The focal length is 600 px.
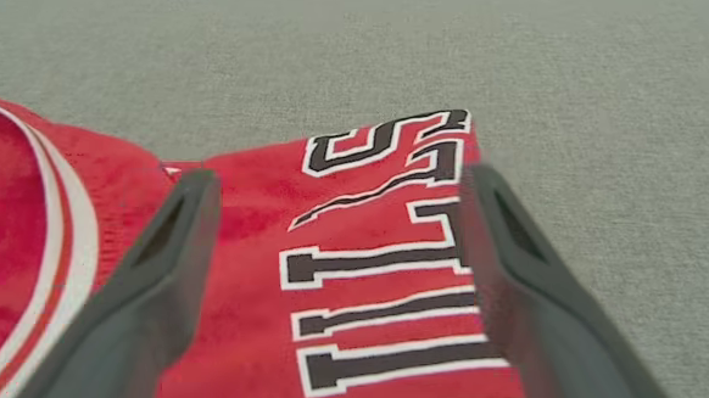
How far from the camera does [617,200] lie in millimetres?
251

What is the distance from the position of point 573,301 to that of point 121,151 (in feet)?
0.606

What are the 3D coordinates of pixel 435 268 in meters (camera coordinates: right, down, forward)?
(0.023, 0.020, 0.181)

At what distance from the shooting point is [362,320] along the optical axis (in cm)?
17.1

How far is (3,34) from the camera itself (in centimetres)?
36.1

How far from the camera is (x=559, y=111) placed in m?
0.297

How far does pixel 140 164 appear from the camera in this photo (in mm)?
220

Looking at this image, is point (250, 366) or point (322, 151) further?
point (322, 151)

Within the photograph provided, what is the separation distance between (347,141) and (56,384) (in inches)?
6.76

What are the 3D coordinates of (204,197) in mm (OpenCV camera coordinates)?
(-25, 0, 98)

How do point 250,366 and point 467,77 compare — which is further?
point 467,77

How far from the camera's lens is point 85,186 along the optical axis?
0.203 metres

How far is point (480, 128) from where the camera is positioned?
284 mm

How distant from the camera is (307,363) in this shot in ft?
0.535

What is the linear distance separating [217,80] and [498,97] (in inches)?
5.77

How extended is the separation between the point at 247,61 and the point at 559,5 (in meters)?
0.218

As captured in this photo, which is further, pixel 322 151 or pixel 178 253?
pixel 322 151

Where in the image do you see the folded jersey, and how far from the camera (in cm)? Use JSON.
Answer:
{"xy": [330, 309], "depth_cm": 17.4}
